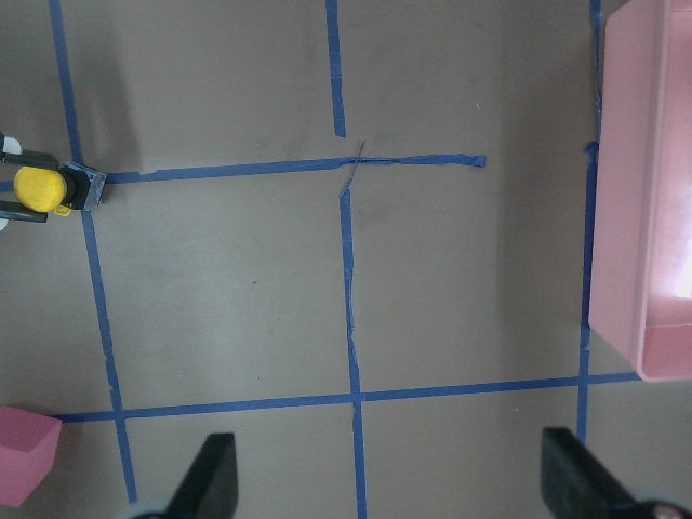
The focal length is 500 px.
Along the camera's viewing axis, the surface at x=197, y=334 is 0.50m out.
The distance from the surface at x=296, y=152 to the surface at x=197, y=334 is 0.20m.
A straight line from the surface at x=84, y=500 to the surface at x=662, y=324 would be 0.63m long.
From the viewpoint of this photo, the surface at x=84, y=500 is 0.53m away.
